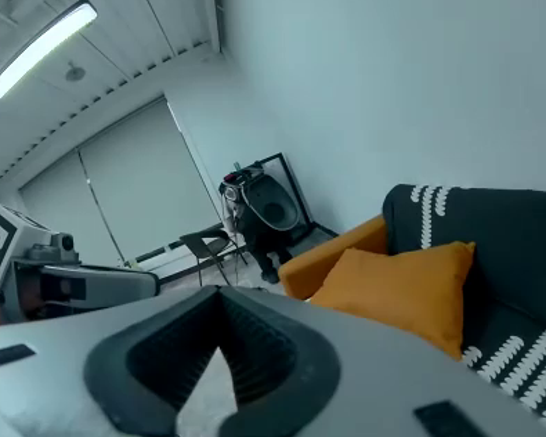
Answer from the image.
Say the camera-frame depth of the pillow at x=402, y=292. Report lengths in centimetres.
around 55.5 centimetres
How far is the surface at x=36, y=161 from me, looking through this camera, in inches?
around 70.9 inches
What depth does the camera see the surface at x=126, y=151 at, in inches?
around 89.3 inches
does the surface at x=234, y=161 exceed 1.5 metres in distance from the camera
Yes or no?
yes
